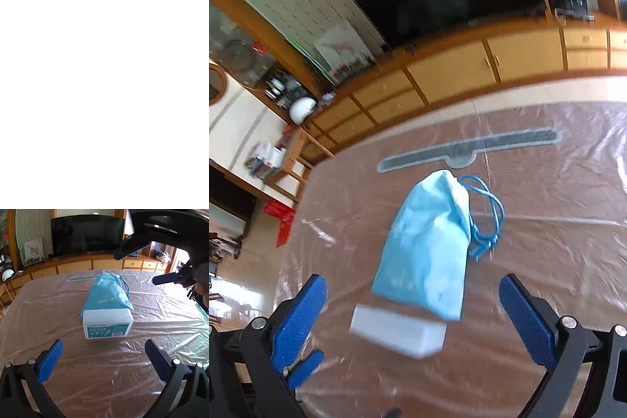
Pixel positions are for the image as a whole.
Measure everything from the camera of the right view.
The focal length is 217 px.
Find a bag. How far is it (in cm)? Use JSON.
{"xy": [429, 246], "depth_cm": 18.9}
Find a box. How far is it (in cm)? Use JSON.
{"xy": [399, 331], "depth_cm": 17.1}
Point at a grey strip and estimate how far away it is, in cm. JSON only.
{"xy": [467, 149], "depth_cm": 27.6}
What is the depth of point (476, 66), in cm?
115.8
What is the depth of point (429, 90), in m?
1.363
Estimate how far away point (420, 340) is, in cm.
15.9
